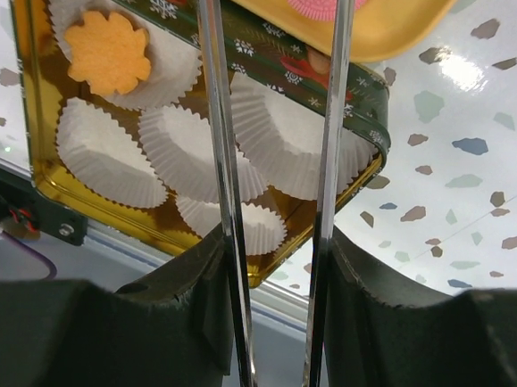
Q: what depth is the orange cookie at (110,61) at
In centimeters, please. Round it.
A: 19 centimeters
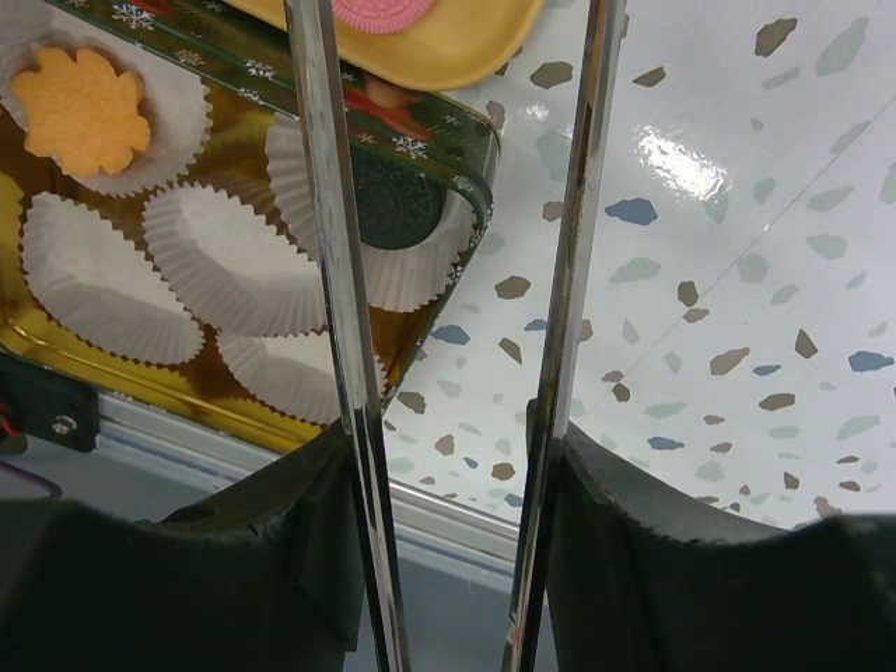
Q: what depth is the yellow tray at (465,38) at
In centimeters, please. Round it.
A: 18 centimeters
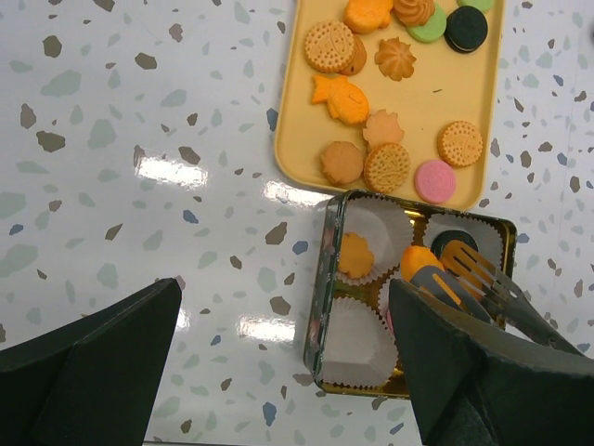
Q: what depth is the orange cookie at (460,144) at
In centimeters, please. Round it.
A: 37 centimeters
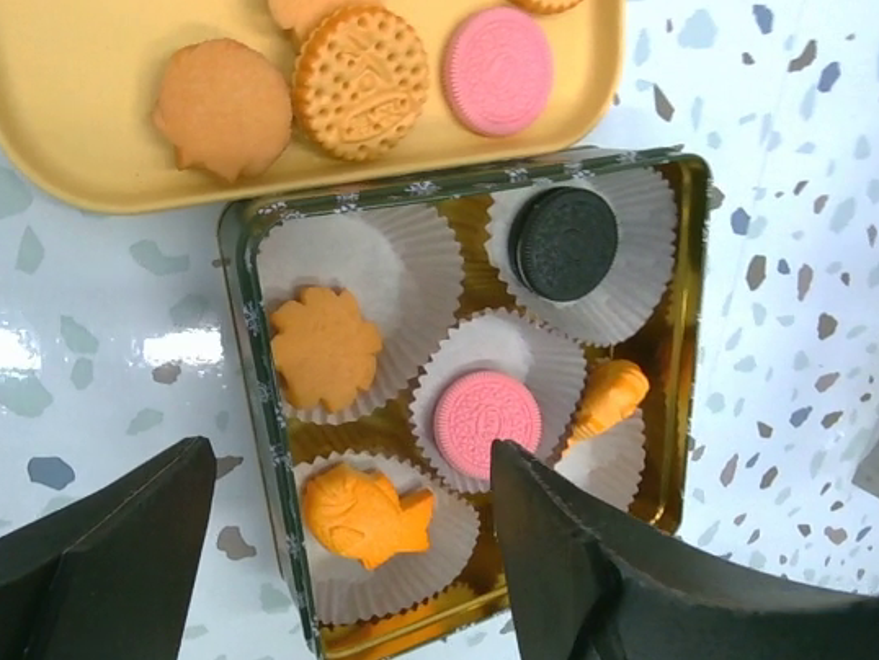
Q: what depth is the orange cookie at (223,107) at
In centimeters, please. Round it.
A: 19 centimeters
